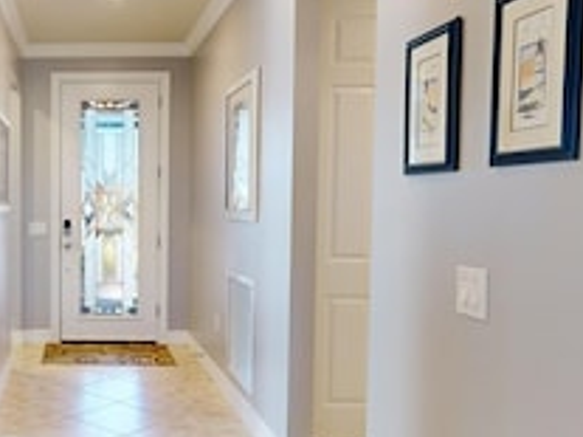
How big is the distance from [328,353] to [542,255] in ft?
7.02

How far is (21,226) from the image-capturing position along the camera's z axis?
553 centimetres

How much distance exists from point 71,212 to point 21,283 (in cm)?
74

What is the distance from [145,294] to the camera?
237 inches

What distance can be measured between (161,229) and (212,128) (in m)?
1.25

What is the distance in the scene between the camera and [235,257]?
14.8 ft

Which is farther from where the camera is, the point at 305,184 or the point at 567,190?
the point at 305,184

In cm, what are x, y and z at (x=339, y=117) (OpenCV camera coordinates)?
(18, -49, 371)

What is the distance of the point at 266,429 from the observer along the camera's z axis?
12.0 feet

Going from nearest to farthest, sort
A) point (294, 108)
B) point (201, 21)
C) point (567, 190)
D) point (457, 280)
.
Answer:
point (567, 190) < point (457, 280) < point (294, 108) < point (201, 21)

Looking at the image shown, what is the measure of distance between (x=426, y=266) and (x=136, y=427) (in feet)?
7.44

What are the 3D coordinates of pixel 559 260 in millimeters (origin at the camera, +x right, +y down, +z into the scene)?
(490, 86, 1654)

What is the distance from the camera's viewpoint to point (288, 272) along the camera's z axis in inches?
132

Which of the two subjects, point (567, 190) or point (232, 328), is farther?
point (232, 328)

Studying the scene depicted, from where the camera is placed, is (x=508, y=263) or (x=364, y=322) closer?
(x=508, y=263)

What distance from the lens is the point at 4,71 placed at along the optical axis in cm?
446

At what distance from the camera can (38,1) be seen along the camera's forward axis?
14.5 feet

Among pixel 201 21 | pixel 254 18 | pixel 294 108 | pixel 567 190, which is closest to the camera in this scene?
pixel 567 190

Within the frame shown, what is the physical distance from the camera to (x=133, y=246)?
19.7 feet

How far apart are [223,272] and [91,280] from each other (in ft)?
5.44

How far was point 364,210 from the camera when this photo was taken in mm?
3744

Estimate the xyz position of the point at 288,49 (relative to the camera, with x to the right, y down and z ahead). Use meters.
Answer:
(-0.05, -0.76, 3.35)

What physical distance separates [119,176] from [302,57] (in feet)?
10.1
